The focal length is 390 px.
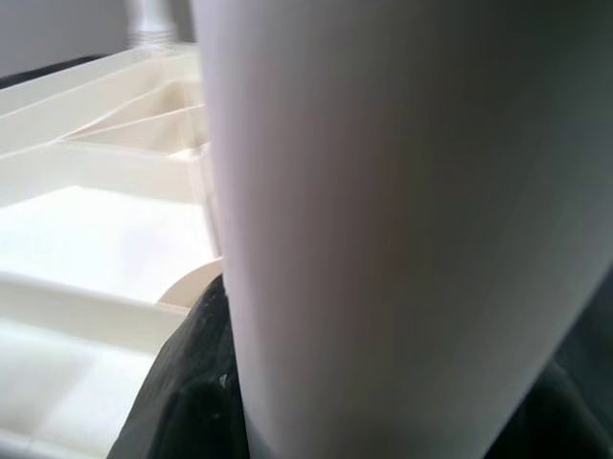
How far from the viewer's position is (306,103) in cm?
4.4

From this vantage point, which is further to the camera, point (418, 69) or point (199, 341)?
point (199, 341)

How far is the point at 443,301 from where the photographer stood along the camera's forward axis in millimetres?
52

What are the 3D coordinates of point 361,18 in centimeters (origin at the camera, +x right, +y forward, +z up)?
(0.6, 3.9, 2.1)

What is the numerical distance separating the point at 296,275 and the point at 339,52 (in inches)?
1.16

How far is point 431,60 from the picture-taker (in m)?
0.04

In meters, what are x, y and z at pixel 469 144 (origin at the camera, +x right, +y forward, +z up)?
(0.018, 0.042, 0.009)

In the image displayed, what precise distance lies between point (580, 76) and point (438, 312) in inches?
1.27

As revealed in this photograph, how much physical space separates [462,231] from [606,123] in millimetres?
19

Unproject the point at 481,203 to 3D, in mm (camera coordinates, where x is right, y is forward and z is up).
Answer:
(21, 46, 3)

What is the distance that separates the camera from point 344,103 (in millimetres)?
43

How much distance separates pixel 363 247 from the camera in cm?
4.9

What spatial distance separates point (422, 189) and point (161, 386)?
48mm

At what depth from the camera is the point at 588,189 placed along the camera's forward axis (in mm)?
47

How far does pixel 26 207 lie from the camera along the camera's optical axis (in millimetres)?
248

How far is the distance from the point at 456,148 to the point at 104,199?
260 millimetres

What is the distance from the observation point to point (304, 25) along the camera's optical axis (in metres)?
0.04

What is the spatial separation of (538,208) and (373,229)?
20 millimetres

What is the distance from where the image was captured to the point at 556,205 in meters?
0.05

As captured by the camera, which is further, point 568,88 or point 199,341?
point 199,341
